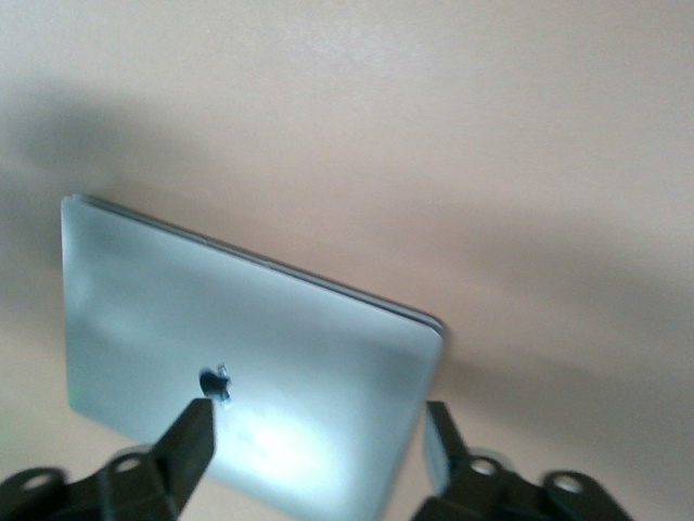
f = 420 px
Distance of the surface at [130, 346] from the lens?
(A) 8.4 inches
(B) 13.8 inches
B
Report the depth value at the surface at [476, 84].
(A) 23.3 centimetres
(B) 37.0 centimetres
A
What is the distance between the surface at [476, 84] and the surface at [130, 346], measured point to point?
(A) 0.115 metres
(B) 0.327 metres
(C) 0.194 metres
B
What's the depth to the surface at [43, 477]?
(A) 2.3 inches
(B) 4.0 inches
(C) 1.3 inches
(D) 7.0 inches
B
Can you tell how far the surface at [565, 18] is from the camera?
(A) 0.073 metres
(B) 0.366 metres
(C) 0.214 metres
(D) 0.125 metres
C
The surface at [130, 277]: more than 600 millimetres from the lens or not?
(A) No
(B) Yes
A
